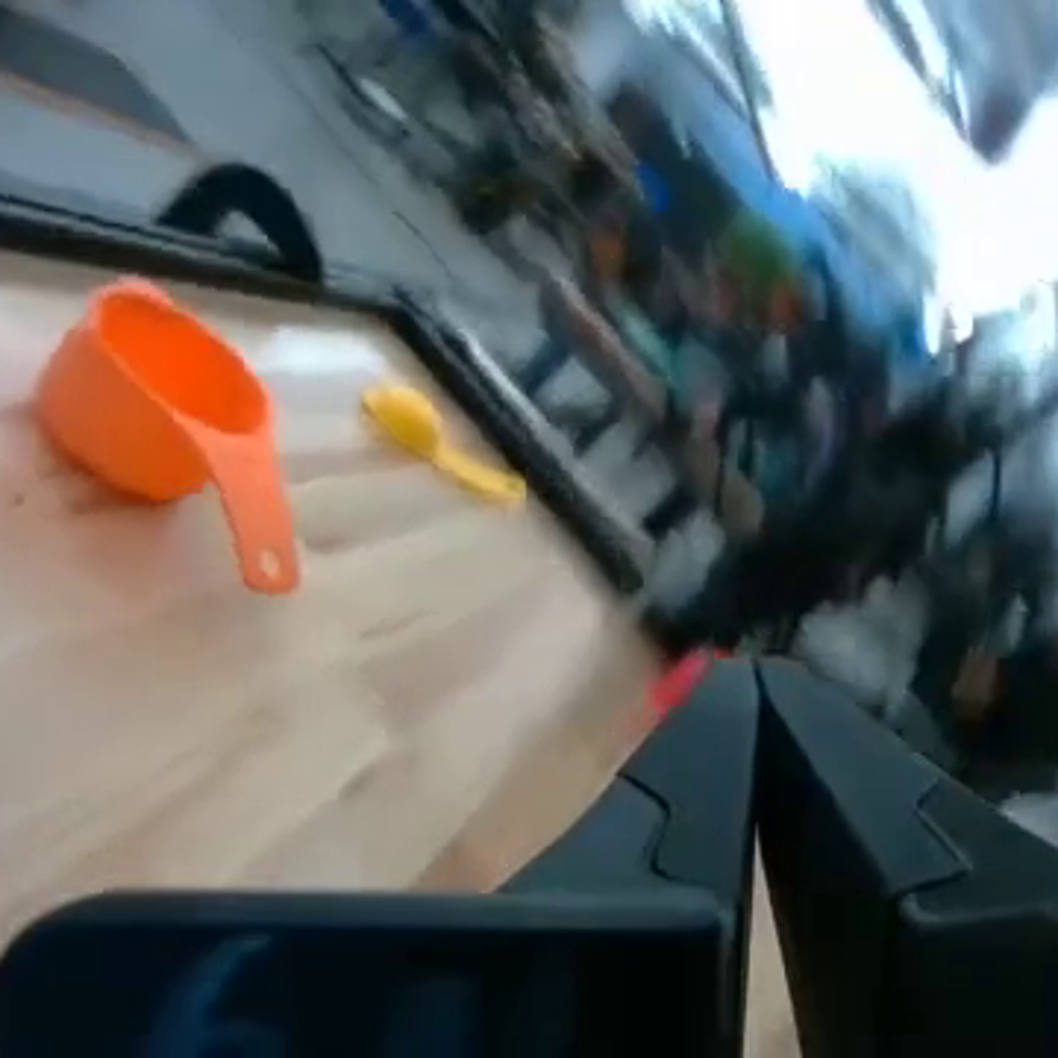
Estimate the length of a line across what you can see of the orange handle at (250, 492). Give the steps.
True size ≈ 6.3 cm
Opposite edges: (230, 436), (287, 591)
Size in pixels = √((287 - 230)² + (591 - 436)²) = 165 px
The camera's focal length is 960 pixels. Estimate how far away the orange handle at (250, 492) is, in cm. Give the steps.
Distance from the camera = focal length · true size / size in pixels = 960 · 6.3 / 165 = 36.7 cm
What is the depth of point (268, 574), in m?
0.354
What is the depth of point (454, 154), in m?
5.605
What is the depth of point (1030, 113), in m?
4.501
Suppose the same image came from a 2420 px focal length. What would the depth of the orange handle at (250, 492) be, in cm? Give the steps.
Distance from the camera = focal length · true size / size in pixels = 2420 · 6.3 / 165 = 92.4 cm
